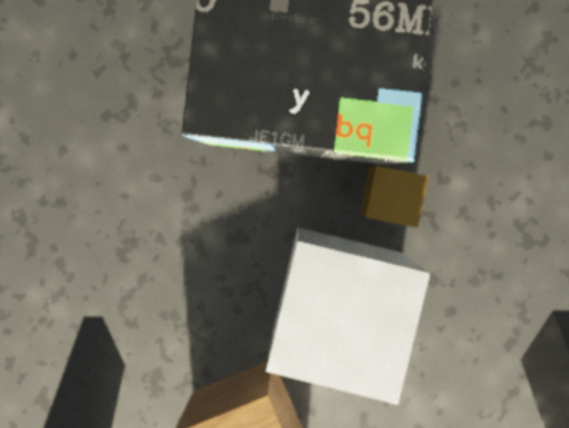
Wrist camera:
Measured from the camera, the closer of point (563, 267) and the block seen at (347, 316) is the block seen at (347, 316).
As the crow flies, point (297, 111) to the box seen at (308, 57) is 2.0 centimeters.
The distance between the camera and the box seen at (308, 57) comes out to 18.8 centimeters.
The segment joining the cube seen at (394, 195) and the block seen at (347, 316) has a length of 6.1 centimeters.
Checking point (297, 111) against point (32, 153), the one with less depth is point (297, 111).
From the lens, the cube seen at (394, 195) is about 24.4 centimeters away.
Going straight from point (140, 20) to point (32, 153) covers 8.9 centimeters.
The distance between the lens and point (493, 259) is 26.9 centimeters.
